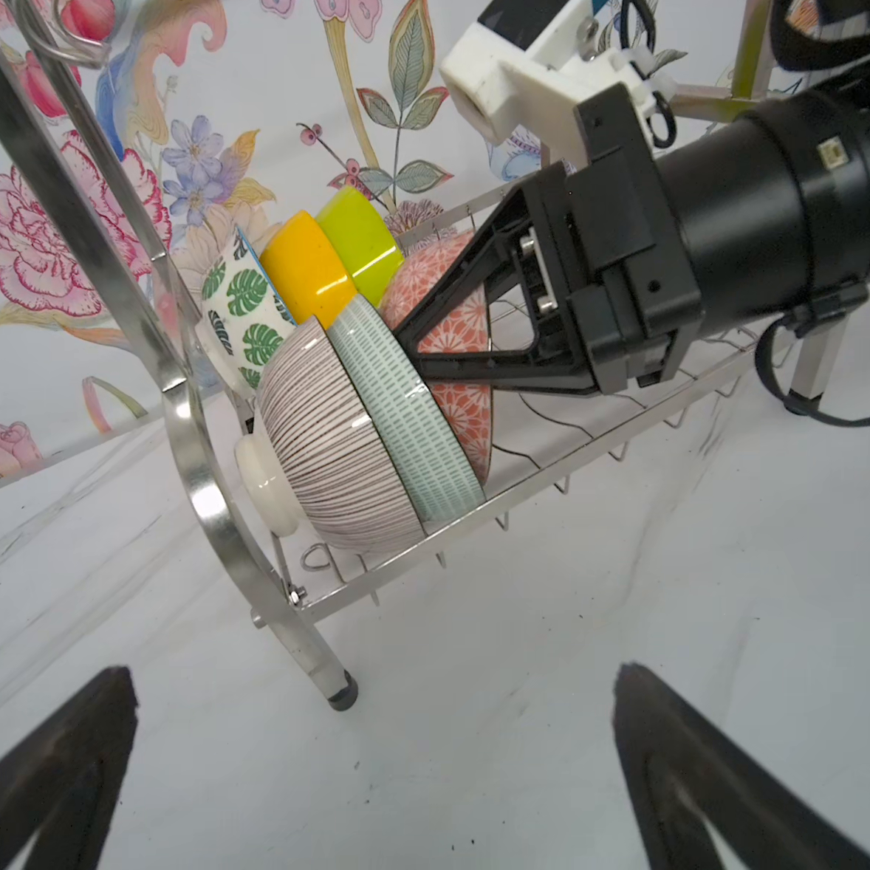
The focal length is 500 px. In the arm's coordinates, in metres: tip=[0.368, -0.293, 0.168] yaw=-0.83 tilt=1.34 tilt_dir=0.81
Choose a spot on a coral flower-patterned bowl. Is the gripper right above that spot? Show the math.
Coral flower-patterned bowl: at (467, 425)
Spot straight below the gripper: below the image
Gap right in the image ~ 0.030 m
Gap up in the image ~ 0.111 m
Image right, in the arm's axes = (cos(yaw), sin(yaw)) = (cos(-0.83), sin(-0.83)) = (0.675, -0.738)
Image up, in the arm's axes = (-sin(yaw), cos(yaw)) = (0.738, 0.675)
Move = gap right * image right + gap up * image up = 0.030 * (0.675, -0.738) + 0.111 * (0.738, 0.675) = (0.102, 0.053) m
Target = tip + move = (0.368, -0.293) + (0.102, 0.053) = (0.470, -0.240) m
Length of the move = sqrt(0.102**2 + 0.053**2) = 0.115 m
Lined up (within 0.02 m)? 0.115 >= 0.02, so no
